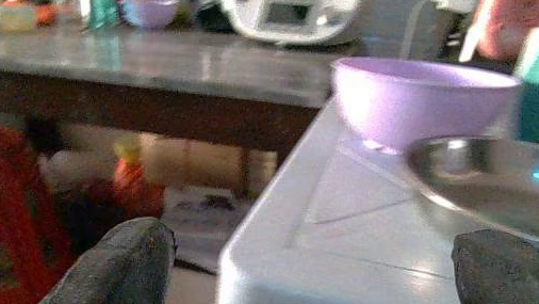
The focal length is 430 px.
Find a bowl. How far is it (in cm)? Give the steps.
Position in the image: (147, 13)
Edge pixels: (124, 13), (175, 13)
Span in the image = 175 - 124 = 51 px
Actual span: about 12.3 cm
Distance from the camera = focal length * actual span / span in the image = 430 * 12.3 / 51 = 103.7 cm
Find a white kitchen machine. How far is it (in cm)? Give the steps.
Position in the image: (284, 5)
Edge pixels: (224, 6), (364, 6)
Span in the image = 364 - 224 = 140 px
Actual span: about 29.4 cm
Distance from the camera = focal length * actual span / span in the image = 430 * 29.4 / 140 = 90.3 cm
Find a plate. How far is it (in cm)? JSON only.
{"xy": [538, 192], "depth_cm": 27.0}
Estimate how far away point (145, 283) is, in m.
0.082
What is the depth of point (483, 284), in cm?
8.8
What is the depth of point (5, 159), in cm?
94.2
